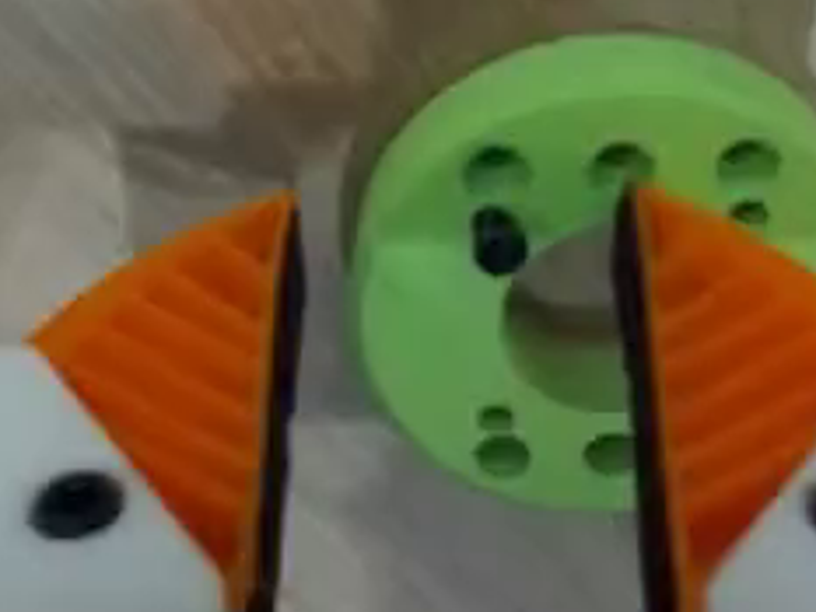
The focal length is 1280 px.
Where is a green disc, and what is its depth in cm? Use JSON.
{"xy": [597, 113], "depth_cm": 20.5}
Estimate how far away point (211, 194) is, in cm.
22.2
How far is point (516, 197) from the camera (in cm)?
21.1
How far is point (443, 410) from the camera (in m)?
0.218
